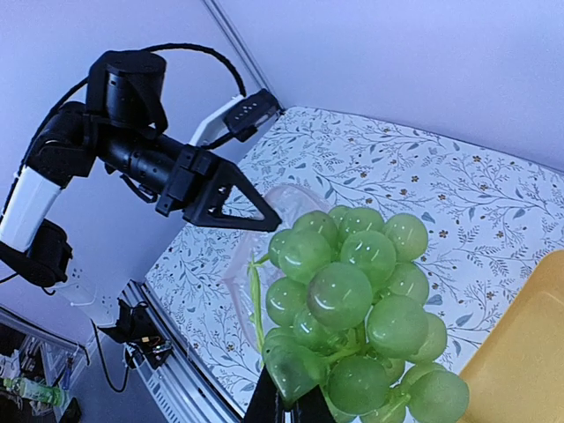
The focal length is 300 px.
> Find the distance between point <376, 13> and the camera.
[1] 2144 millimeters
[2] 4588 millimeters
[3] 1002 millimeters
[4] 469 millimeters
[4] 469 millimeters
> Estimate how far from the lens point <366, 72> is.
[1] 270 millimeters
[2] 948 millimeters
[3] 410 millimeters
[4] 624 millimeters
[4] 624 millimeters
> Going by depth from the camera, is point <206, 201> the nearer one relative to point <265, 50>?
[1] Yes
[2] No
[1] Yes
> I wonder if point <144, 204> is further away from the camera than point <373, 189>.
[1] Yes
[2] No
[1] Yes
